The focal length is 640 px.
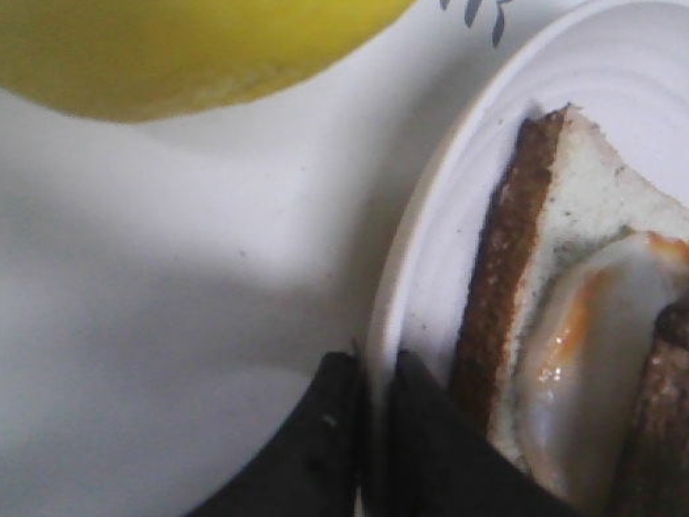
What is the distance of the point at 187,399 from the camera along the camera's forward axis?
0.122m

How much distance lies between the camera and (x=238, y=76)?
0.084 meters

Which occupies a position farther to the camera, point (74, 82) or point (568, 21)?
point (568, 21)

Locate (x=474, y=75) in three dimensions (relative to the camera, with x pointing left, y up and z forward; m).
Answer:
(-0.036, 0.050, 0.175)

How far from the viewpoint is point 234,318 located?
0.421ft

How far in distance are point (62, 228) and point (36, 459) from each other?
37mm

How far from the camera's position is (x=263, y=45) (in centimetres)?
7.8

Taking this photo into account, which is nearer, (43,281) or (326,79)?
(43,281)

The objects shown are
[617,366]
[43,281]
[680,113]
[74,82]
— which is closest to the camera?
[74,82]

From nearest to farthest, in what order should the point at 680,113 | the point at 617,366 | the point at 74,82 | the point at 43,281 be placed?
1. the point at 74,82
2. the point at 43,281
3. the point at 617,366
4. the point at 680,113

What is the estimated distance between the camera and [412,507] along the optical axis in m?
0.087

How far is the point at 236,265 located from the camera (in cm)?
12.9

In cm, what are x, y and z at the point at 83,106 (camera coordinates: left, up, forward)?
(3.4, 2.0, 8.7)

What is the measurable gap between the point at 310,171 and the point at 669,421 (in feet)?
0.296

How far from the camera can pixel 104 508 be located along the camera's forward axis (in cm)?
11.3

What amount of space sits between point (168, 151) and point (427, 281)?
0.060 metres

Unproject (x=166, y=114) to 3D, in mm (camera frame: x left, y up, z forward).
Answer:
(26, 21, 95)

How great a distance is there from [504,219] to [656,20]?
2.56 inches

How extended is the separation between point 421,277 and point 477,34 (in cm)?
7.8

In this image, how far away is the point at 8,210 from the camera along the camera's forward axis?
0.342 feet

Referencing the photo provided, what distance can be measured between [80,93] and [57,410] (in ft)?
0.177

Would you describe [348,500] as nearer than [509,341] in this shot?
Yes

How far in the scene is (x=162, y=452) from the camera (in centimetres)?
11.9
